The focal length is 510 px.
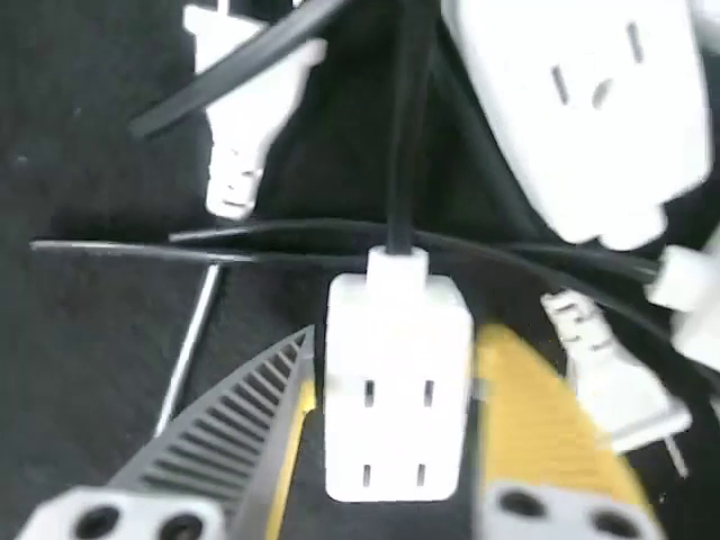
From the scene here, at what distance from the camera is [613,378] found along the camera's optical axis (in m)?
0.115

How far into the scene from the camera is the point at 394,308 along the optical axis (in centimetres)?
10.2

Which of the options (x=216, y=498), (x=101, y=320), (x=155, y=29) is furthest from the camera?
(x=101, y=320)

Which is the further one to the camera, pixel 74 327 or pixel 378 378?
pixel 74 327

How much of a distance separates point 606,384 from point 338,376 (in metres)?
0.061

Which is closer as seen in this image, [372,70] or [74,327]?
[372,70]

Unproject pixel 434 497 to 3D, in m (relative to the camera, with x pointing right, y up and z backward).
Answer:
(0.019, -0.052, -0.114)

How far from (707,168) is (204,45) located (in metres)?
0.090

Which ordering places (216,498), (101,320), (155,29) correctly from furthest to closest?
(101,320) > (155,29) > (216,498)

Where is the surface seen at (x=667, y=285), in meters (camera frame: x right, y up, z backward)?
(0.062, -0.004, -0.100)

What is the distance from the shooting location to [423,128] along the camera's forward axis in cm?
10.7

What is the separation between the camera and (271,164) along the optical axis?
0.363ft

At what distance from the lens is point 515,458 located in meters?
0.085

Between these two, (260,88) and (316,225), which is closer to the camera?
(260,88)

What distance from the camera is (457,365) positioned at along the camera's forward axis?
104 millimetres

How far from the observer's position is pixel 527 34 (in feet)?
0.252

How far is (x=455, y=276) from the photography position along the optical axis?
0.388 feet

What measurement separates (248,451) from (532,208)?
7.5 centimetres

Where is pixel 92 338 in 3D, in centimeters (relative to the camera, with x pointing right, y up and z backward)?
(-6.4, -1.9, -12.8)

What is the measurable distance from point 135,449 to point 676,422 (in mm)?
135

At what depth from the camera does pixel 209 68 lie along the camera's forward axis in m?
0.093

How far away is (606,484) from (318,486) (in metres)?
0.084

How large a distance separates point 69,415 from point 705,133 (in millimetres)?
156
